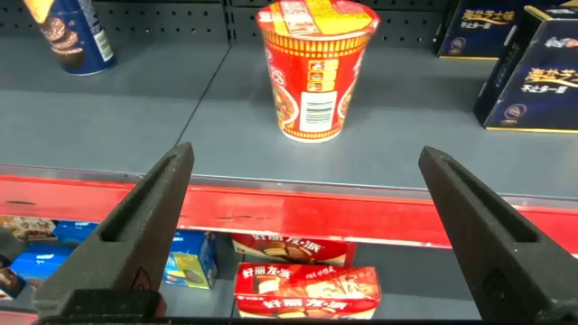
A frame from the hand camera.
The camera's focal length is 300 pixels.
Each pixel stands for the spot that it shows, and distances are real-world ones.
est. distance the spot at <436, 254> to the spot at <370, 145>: 46.3 cm
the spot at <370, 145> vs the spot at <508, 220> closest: The spot at <508, 220>
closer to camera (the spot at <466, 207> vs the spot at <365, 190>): The spot at <466, 207>
